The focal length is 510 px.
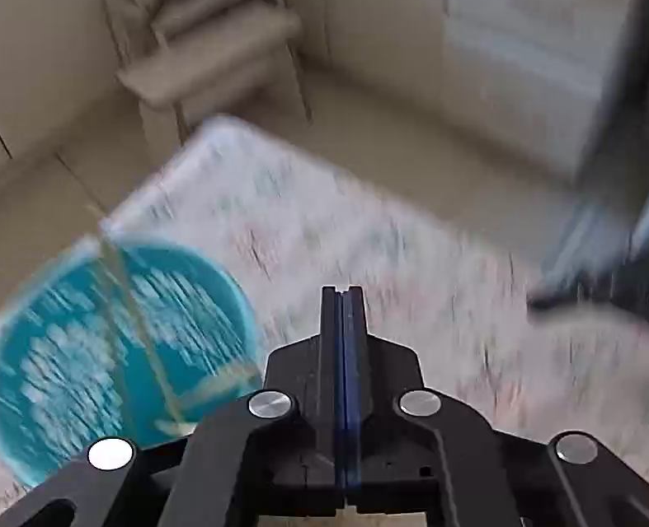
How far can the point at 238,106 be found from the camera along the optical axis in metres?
1.227

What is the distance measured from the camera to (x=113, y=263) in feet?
0.821

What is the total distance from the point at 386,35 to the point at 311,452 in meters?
1.091

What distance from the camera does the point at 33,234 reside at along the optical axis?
102.7cm

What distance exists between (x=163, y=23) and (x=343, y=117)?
48.1cm

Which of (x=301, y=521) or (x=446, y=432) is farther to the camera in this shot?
(x=301, y=521)

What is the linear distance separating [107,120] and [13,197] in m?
0.329

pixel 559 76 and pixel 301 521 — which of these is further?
pixel 559 76

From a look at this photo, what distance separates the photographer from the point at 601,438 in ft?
1.012

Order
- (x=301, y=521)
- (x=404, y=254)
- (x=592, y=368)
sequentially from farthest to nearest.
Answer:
1. (x=404, y=254)
2. (x=592, y=368)
3. (x=301, y=521)

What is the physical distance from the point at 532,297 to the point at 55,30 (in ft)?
3.702

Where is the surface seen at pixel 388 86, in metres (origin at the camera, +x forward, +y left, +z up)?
(1.135, -0.152, 0.414)

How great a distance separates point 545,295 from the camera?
30.9 centimetres

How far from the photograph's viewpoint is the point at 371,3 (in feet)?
3.225

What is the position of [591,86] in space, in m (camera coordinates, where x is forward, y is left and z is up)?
(0.760, -0.470, 0.294)

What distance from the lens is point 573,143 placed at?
2.857 feet

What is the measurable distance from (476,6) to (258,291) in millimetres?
716

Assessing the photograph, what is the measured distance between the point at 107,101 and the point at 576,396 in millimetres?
1254

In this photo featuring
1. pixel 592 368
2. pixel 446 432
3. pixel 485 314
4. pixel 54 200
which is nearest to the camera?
pixel 446 432

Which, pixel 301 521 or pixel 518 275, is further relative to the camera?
pixel 518 275

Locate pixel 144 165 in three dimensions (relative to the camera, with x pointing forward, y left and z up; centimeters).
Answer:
(113.6, 42.7, 22.3)

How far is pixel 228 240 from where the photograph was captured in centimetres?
44.2

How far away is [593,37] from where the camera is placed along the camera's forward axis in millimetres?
691
